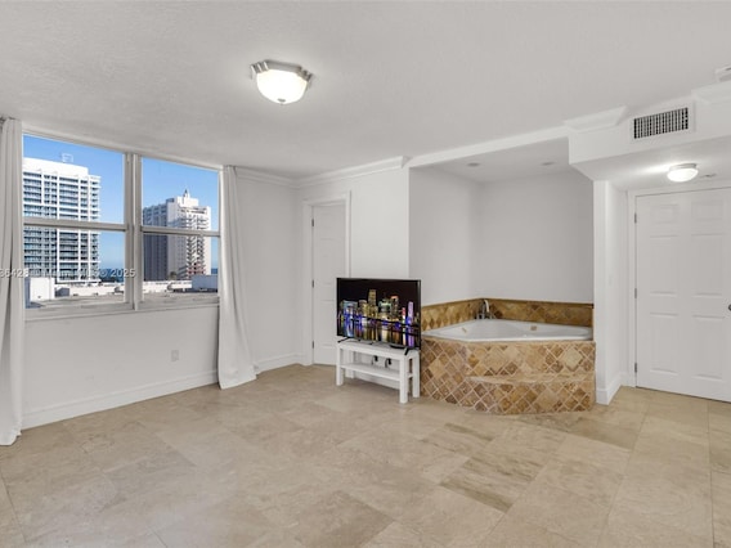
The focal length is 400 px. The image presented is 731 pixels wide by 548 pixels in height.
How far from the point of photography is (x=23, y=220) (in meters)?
3.50

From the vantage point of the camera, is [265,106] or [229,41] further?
[265,106]

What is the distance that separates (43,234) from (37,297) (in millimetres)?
553

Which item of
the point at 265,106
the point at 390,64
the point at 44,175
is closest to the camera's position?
the point at 390,64

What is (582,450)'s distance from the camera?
2789mm

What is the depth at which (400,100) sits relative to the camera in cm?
284

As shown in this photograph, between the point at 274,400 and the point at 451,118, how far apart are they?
3.08 meters

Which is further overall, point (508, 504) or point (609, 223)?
point (609, 223)

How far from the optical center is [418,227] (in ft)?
14.5

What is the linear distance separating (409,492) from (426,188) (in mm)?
3141

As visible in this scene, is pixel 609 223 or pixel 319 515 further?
pixel 609 223

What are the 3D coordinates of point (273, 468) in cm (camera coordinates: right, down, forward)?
(-60, 129, 268)

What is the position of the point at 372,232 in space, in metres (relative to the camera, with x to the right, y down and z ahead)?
(0.09, -0.48, 4.65)

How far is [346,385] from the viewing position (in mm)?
4540

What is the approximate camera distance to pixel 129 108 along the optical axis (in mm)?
3057

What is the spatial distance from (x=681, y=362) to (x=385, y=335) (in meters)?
3.00

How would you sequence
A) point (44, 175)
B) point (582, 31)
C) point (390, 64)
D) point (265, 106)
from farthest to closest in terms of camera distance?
point (44, 175) → point (265, 106) → point (390, 64) → point (582, 31)

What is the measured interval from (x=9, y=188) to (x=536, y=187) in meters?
5.18

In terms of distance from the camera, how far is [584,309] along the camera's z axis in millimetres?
4450

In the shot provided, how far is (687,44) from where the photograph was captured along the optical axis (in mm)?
2024

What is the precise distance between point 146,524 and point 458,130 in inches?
136

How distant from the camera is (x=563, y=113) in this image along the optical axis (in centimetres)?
298

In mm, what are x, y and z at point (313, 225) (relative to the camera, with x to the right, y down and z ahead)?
(-686, -645, 5402)
